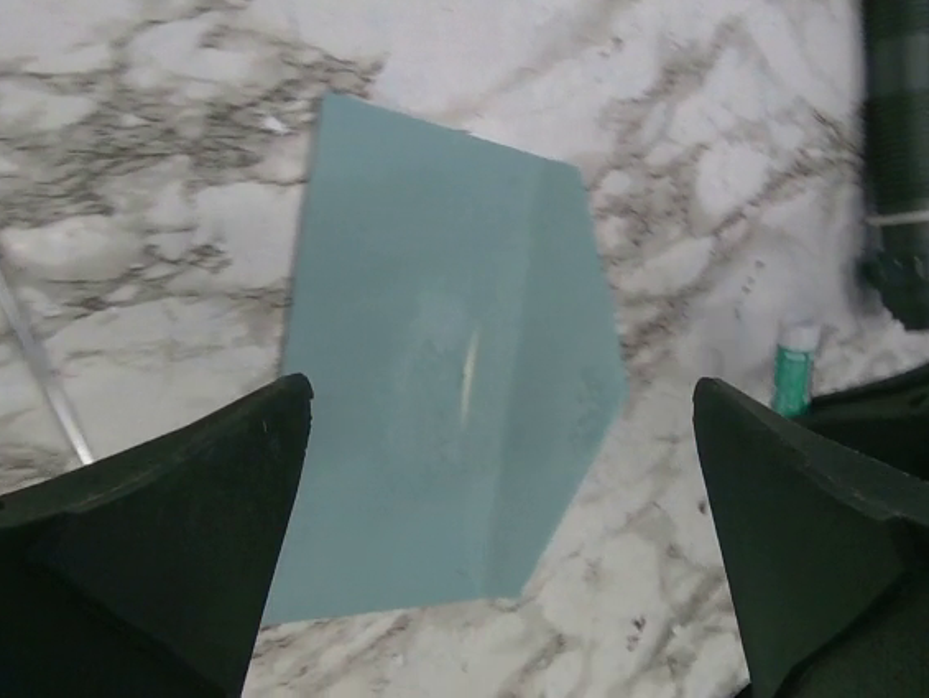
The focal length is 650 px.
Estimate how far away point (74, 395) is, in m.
0.227
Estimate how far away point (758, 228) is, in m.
0.414
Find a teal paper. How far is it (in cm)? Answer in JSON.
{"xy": [452, 343], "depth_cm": 30.3}
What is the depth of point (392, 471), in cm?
29.1
